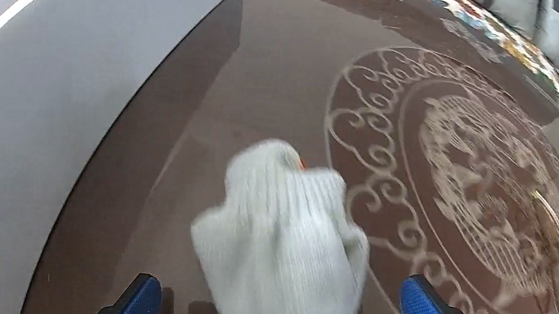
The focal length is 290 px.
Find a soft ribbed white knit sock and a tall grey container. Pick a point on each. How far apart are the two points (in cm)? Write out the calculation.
Soft ribbed white knit sock: pixel (286, 267), depth ≈ 9.9 cm
Tall grey container: pixel (53, 104), depth ≈ 10.3 cm
Difference in the image plane ≈ 13.2 cm
Depth difference = 10.3 − 9.9 = 0.4 cm
Straight-line distance = √(difference in the image plane² + depth difference²) = √(13.2² + 0.4²) = 13.2 cm
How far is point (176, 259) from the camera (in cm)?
13.0
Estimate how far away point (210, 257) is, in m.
0.109
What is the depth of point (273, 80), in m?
0.193
